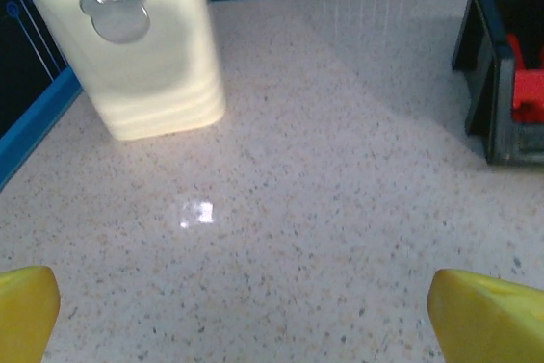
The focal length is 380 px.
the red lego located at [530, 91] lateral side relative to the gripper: right
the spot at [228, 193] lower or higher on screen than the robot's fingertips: higher
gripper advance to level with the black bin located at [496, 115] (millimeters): 150
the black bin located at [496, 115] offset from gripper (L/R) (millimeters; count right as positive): 157
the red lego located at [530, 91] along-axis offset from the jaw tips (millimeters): 170
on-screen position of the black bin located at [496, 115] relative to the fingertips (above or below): above
